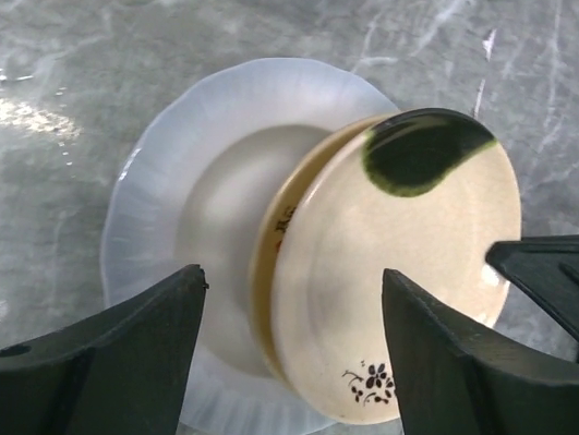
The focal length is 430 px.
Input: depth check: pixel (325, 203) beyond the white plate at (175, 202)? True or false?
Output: false
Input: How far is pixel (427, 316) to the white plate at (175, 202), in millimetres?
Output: Roughly 146 mm.
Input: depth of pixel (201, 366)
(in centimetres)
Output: It's 21.6 cm away.
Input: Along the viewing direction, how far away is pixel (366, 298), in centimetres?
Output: It's 20.8 cm away.
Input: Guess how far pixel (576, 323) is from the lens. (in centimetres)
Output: The depth is 21.2 cm.
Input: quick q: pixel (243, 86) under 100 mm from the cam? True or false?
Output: false
